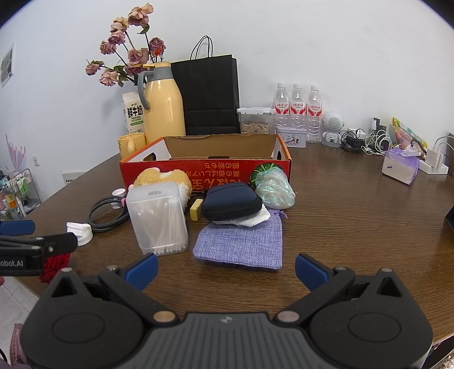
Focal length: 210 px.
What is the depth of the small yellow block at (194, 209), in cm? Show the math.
Actual span ~ 3.6 cm
Edges: (193, 220), (197, 198)
Span in the image = sqrt((197 - 193)**2 + (220 - 198)**2) = 22 px
Depth = focal length * actual span / span in the image = 210 * 3.6 / 22 = 34.4 cm
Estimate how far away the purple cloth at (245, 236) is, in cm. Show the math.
Actual span ~ 9.8 cm
Edges: (200, 231), (282, 240)
Span in the image = sqrt((282 - 200)**2 + (240 - 231)**2) = 82 px
Depth = focal length * actual span / span in the image = 210 * 9.8 / 82 = 25.1 cm
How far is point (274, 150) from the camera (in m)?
0.54
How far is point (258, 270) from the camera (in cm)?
23.1
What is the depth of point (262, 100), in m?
0.74
